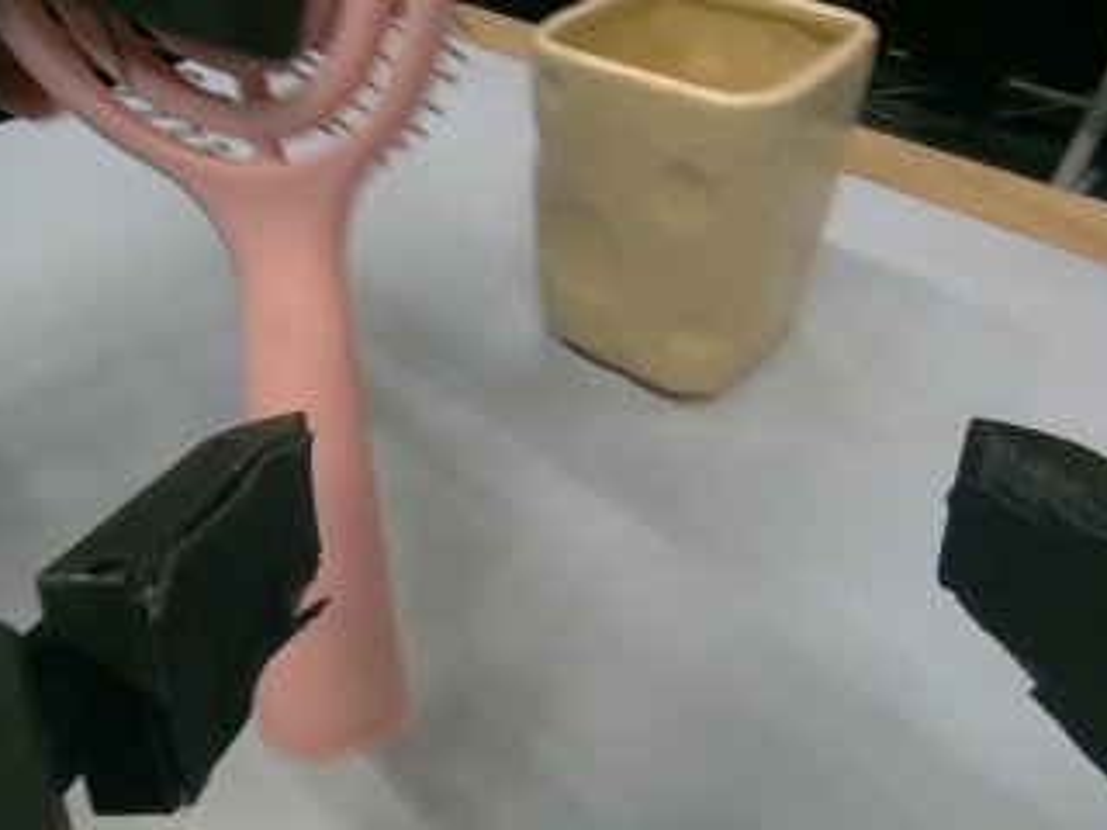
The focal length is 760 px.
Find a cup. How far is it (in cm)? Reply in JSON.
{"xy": [697, 95], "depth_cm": 18.8}
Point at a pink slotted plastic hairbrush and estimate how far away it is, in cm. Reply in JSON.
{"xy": [302, 119], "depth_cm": 12.0}
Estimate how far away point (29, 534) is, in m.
0.233
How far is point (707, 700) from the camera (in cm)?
19.3
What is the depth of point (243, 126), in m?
0.121
